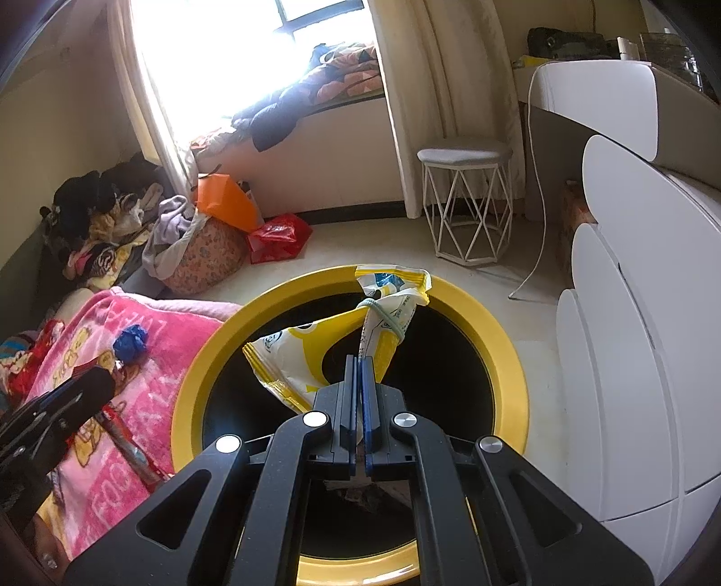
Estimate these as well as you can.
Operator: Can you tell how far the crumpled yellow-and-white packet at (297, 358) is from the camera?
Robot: About 12.2cm.
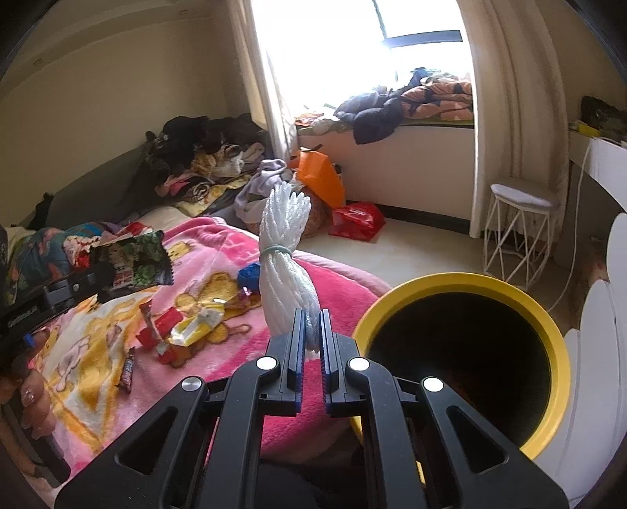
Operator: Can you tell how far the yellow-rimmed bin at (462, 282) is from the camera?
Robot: About 27.6cm.
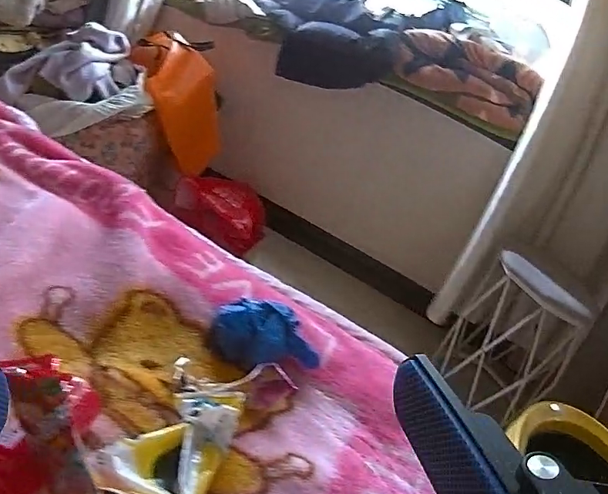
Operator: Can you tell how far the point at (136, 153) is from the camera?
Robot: About 136.3cm.
